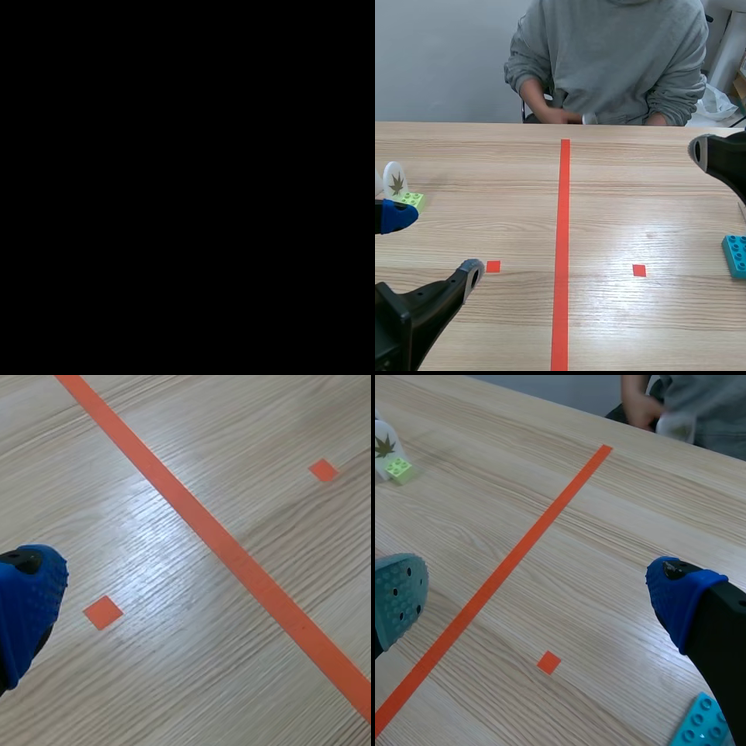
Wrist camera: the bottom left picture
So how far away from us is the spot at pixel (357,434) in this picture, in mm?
Maybe 410 millimetres.
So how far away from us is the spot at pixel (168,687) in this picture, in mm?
Maybe 296 millimetres.
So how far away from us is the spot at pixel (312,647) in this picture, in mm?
Maybe 310 millimetres.
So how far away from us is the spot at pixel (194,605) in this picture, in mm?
Maybe 324 millimetres.
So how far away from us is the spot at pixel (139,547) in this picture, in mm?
Maybe 347 millimetres.
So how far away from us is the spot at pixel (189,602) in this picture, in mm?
Maybe 325 millimetres.
